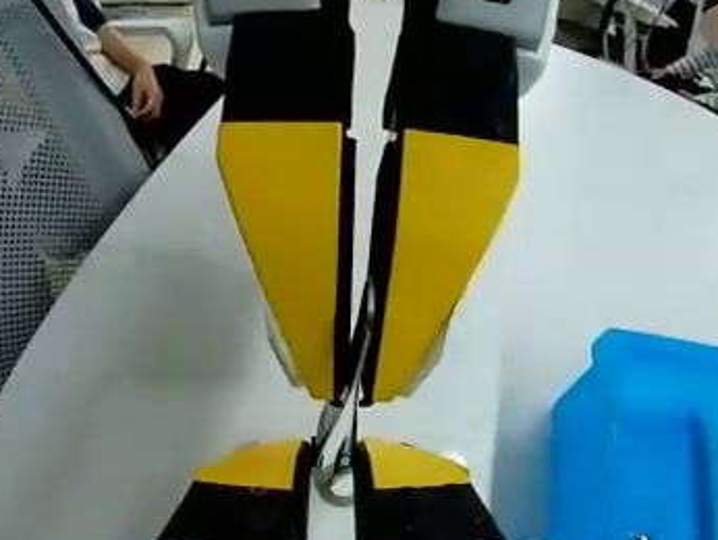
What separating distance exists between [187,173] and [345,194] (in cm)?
22.4

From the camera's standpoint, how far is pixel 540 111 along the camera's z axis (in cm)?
38.6

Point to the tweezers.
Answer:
(345, 406)

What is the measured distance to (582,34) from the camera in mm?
2136

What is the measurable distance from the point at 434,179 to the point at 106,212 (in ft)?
0.786

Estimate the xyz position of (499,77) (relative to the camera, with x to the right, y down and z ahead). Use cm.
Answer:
(2.5, -3.3, 6.8)

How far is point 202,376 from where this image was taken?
176 millimetres

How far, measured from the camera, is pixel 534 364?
201mm

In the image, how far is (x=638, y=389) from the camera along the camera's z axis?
0.555 feet

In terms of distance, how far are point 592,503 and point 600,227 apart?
0.212 metres

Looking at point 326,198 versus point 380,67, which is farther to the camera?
point 380,67

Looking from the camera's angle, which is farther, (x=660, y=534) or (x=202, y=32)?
(x=660, y=534)

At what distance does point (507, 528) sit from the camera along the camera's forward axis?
0.147 meters

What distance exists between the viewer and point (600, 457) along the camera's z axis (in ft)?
0.424

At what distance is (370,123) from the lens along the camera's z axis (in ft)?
1.057

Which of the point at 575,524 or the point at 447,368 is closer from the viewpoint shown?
the point at 575,524

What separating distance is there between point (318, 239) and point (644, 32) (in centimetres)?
241.2

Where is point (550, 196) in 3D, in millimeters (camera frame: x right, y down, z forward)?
(140, -52, 294)
